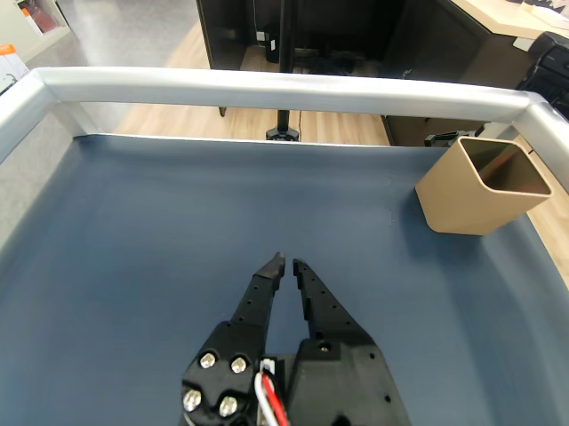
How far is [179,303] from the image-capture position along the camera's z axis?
9.12 inches

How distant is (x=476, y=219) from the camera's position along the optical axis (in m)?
0.261

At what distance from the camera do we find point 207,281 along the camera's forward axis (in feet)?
0.803

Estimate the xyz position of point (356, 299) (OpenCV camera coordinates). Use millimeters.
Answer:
(86, 95, 239)

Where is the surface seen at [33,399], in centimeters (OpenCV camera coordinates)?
(-21.3, 16.3, 18.0)

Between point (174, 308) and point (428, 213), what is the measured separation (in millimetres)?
340

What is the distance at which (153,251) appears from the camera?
26.6 centimetres

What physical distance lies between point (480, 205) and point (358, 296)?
0.170 metres

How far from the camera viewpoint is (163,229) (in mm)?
284

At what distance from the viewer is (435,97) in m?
0.320

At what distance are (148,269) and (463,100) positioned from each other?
0.492m

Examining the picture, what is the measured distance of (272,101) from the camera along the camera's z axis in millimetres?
329

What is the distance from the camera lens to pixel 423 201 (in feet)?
1.022

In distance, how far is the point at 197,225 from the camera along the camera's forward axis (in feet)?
0.941

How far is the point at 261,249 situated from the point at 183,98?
26.0 cm
